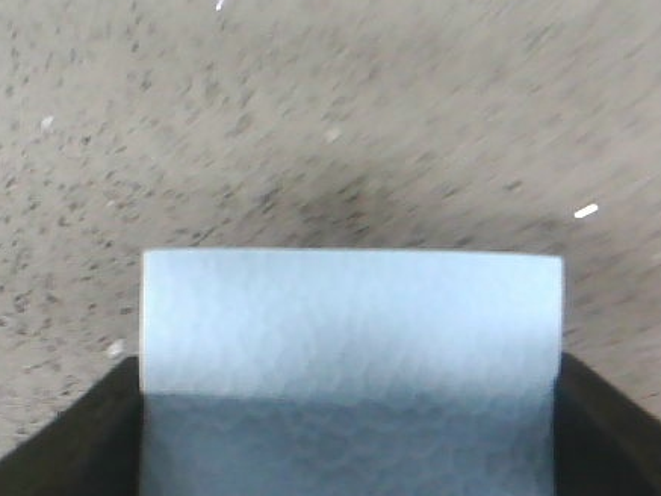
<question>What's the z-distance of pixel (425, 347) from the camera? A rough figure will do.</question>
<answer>11 cm.</answer>
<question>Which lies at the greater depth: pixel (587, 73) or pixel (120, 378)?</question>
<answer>Pixel (587, 73).</answer>
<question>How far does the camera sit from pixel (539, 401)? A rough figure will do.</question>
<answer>11 cm.</answer>
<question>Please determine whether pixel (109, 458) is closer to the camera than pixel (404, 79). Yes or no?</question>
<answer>Yes.</answer>
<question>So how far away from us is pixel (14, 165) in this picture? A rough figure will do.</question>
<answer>25 cm.</answer>
